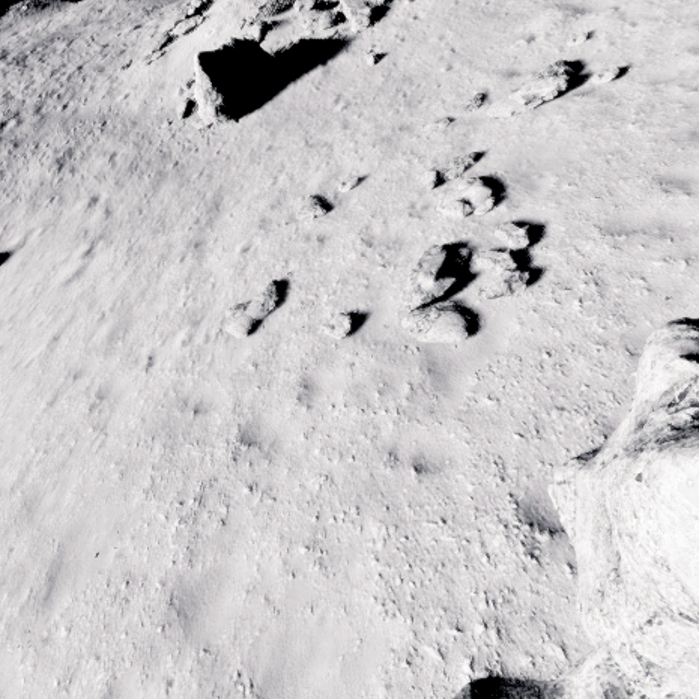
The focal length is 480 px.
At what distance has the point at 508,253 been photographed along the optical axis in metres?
6.86

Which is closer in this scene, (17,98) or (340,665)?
(340,665)

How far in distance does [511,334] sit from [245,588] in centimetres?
437

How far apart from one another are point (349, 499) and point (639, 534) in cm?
354

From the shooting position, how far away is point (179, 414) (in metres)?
8.39

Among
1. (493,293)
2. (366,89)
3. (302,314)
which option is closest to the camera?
(493,293)

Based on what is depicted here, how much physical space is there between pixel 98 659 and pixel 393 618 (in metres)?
3.72

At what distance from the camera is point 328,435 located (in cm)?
657

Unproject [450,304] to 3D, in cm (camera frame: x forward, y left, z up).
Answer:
(687, -148, 67)

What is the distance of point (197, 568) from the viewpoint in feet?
20.4

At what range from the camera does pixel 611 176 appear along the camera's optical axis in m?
7.11

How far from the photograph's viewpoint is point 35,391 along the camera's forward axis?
1114cm

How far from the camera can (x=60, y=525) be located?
7914 millimetres

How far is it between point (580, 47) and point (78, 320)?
13851mm

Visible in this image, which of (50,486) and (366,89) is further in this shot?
(366,89)

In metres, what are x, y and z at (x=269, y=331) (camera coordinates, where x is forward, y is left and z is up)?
(8.74, 1.41, 0.35)

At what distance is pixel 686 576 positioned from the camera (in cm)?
254

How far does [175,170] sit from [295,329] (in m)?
11.2

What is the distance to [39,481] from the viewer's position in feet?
29.2

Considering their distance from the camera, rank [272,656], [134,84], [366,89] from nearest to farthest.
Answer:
[272,656]
[366,89]
[134,84]

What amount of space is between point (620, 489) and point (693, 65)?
29.4 feet

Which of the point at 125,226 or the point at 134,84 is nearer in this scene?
the point at 125,226

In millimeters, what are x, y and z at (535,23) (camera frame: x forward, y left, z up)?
(12224, -5123, 8960)
